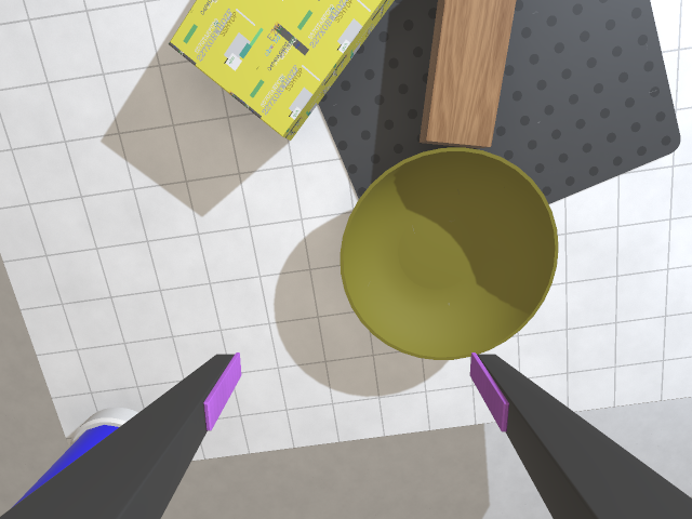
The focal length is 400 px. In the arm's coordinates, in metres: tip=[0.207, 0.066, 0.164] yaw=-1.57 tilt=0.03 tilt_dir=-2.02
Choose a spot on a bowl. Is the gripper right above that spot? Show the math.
Bowl: pixel (449, 253)
Going straight down, the gripper lands at: (347, 246)
Offset right in the image ≈ 0.099 m
Offset up in the image ≈ -0.015 m
Image right, in the arm's axes = (cos(yaw), sin(yaw)) = (cos(-1.57), sin(-1.57)) = (0.001, -1.000)
Image up, in the arm's axes = (-sin(yaw), cos(yaw)) = (1.000, 0.001)
Move = offset right × image right + offset up × image up = 0.099 × (0.001, -1.000) + (-0.015) × (1.000, 0.001) = (-0.015, -0.099) m
New position = tip + move = (0.207, 0.066) + (-0.015, -0.099) = (0.192, -0.033) m
Distance to move = √((-0.015)² + (-0.099)²) = 0.100 m
Lined up (within 0.02 m)? 0.100 ≥ 0.02, so no
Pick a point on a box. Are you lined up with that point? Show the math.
Box: pixel (276, 50)
Going straight down, the gripper lands at: (347, 246)
Offset right in the image ≈ -0.053 m
Offset up in the image ≈ 0.154 m
Image right, in the arm's axes = (cos(yaw), sin(yaw)) = (cos(-1.57), sin(-1.57)) = (0.001, -1.000)
Image up, in the arm's axes = (-sin(yaw), cos(yaw)) = (1.000, 0.001)
Move = offset right × image right + offset up × image up = -0.053 × (0.001, -1.000) + 0.154 × (1.000, 0.001) = (0.154, 0.053) m
New position = tip + move = (0.207, 0.066) + (0.154, 0.053) = (0.361, 0.119) m
Distance to move = √(0.154² + 0.053²) = 0.163 m
Lined up (within 0.02 m)? 0.163 ≥ 0.02, so no
